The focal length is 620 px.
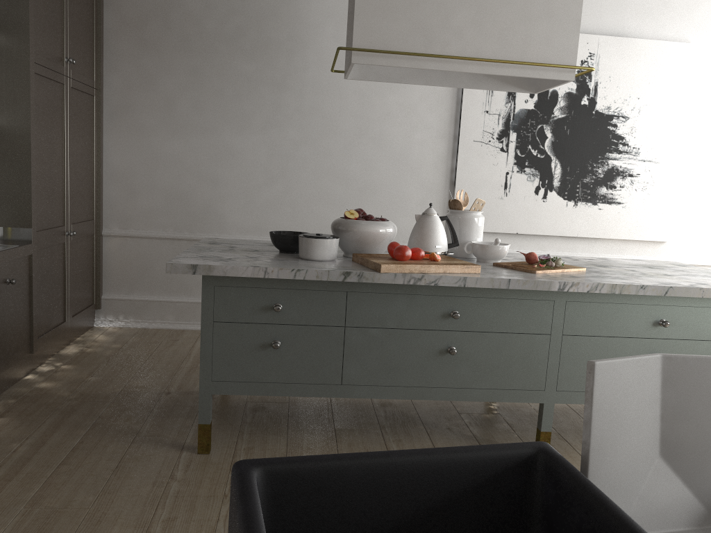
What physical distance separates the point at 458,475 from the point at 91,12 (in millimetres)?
3608

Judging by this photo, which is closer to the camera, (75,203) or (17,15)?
(17,15)

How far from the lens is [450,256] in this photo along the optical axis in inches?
108

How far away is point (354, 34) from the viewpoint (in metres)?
2.37

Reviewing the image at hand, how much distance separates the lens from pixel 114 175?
153 inches

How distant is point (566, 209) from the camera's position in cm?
414

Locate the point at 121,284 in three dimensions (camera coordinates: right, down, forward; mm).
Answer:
(-1514, 115, 3991)

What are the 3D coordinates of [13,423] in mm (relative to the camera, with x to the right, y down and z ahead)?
(-1353, 622, 2436)

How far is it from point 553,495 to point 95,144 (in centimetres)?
353

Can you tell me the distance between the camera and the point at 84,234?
12.0ft

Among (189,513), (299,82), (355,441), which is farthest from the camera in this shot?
(299,82)

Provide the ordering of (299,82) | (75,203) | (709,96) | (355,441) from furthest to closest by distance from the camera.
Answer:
(709,96), (299,82), (75,203), (355,441)

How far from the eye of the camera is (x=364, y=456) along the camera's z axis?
1.01 metres

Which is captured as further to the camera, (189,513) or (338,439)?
(338,439)

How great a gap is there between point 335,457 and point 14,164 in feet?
8.26

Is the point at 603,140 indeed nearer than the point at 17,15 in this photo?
No

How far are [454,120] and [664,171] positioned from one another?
148 cm

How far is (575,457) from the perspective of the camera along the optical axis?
8.02ft

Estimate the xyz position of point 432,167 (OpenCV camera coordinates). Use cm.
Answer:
(51, -65, 406)

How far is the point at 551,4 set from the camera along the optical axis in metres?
2.42

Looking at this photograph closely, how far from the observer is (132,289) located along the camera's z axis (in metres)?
4.00

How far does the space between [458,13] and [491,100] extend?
5.49ft

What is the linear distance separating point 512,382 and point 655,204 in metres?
2.51
